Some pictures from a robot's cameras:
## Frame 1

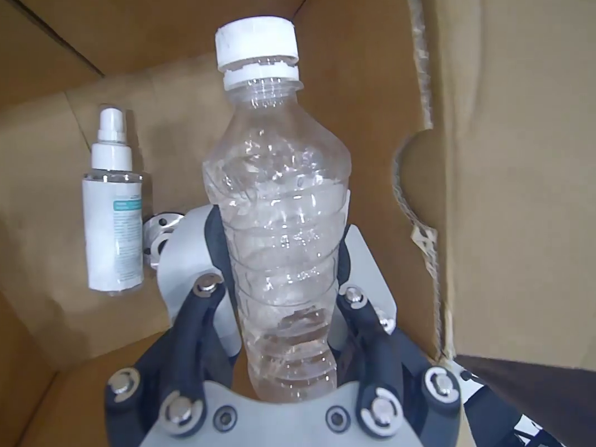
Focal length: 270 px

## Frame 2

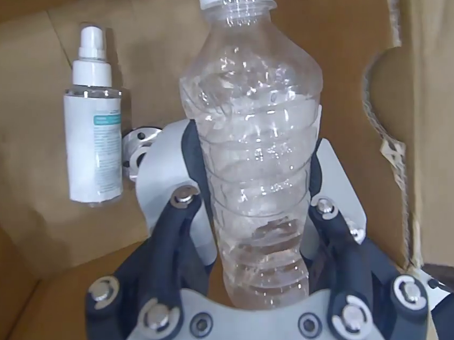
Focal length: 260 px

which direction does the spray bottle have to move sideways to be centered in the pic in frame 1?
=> right
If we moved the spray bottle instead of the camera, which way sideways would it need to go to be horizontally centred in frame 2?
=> right
